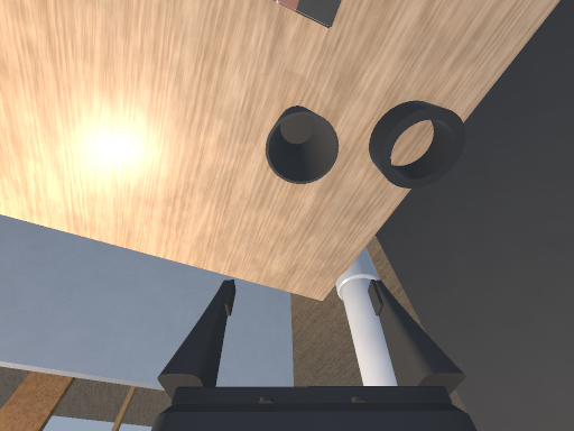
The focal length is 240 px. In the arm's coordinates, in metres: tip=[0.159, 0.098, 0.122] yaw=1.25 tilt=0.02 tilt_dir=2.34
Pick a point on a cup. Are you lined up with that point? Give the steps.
Cup: pixel (302, 146)
Spot straight below the gripper: (293, 181)
Offset right in the picture ≈ 0.015 m
Offset up in the picture ≈ 0.011 m
Picture right, in the arm's axes = (cos(yaw), sin(yaw)) = (cos(1.25), sin(1.25)) = (0.315, 0.949)
Picture up, in the arm's axes = (-sin(yaw), cos(yaw)) = (-0.949, 0.315)
Move = offset right × picture right + offset up × picture up = 0.015 × (0.315, 0.949) + 0.011 × (-0.949, 0.315) = (-0.006, 0.018) m
New position = tip + move = (0.159, 0.098) + (-0.006, 0.018) = (0.153, 0.116) m
Length of the move = √((-0.006)² + 0.018²) = 0.019 m
Lined up (within 0.02 m)? 0.019 < 0.02, so yes
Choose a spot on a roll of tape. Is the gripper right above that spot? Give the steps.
Roll of tape: pixel (435, 154)
Spot straight below the gripper: (293, 181)
Offset right in the picture ≈ 0.199 m
Offset up in the picture ≈ 0.003 m
Picture right, in the arm's axes = (cos(yaw), sin(yaw)) = (cos(1.25), sin(1.25)) = (0.315, 0.949)
Picture up, in the arm's axes = (-sin(yaw), cos(yaw)) = (-0.949, 0.315)
Move = offset right × picture right + offset up × picture up = 0.199 × (0.315, 0.949) + 0.003 × (-0.949, 0.315) = (0.060, 0.190) m
New position = tip + move = (0.159, 0.098) + (0.060, 0.190) = (0.219, 0.288) m
Length of the move = √(0.060² + 0.190²) = 0.199 m
Lined up (within 0.02 m)? 0.199 ≥ 0.02, so no
